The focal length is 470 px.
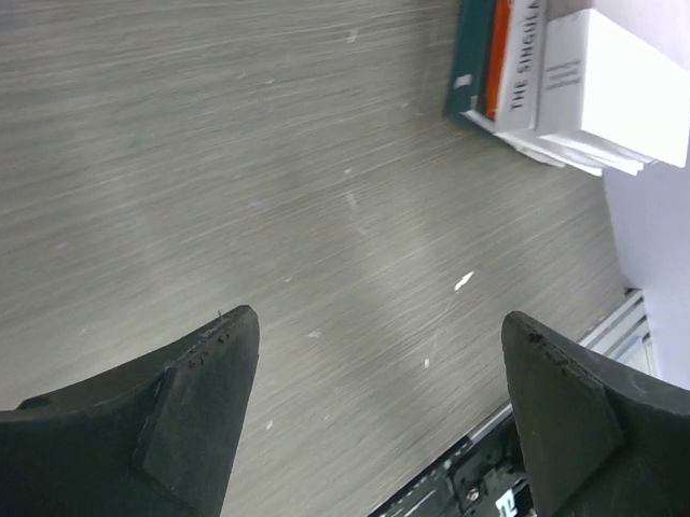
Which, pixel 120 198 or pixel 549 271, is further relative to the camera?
pixel 549 271

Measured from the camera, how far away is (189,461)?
0.329 ft

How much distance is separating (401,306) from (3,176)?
297 millimetres

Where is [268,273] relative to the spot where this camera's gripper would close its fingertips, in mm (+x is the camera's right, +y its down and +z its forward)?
(-67, -8, 210)

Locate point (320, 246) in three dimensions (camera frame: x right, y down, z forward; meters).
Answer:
(-0.019, -0.010, 0.380)

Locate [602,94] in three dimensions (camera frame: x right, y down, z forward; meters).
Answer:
(0.190, -0.122, 0.327)

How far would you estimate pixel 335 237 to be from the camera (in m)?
0.386

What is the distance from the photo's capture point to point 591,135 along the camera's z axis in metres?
0.328

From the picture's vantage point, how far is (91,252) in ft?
0.987

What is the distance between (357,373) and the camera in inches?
15.76

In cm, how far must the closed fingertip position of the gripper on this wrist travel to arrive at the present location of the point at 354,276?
24.7

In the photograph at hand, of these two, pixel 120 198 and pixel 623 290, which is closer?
pixel 120 198

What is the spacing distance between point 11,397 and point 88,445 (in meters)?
0.271

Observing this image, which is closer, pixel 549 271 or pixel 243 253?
pixel 243 253

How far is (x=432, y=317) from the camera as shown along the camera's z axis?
0.441m

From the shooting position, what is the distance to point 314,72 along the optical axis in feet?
1.223

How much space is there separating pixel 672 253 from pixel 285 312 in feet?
1.742

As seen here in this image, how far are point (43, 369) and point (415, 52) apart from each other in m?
0.377

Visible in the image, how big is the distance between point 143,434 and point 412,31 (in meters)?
0.423

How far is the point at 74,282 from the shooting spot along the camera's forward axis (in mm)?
297

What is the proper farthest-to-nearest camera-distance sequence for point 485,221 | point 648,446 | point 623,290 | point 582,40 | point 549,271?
point 623,290, point 549,271, point 485,221, point 582,40, point 648,446

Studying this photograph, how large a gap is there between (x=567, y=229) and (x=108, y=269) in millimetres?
485

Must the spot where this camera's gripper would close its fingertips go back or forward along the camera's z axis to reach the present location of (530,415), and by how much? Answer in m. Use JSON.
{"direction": "back", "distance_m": 0.035}

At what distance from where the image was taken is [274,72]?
35.7 centimetres

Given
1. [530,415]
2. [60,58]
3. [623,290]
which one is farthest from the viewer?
[623,290]

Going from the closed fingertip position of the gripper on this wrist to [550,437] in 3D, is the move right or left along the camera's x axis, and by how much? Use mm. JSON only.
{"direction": "right", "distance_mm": 35}

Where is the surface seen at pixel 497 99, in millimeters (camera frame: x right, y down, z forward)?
(137, -142, 406)
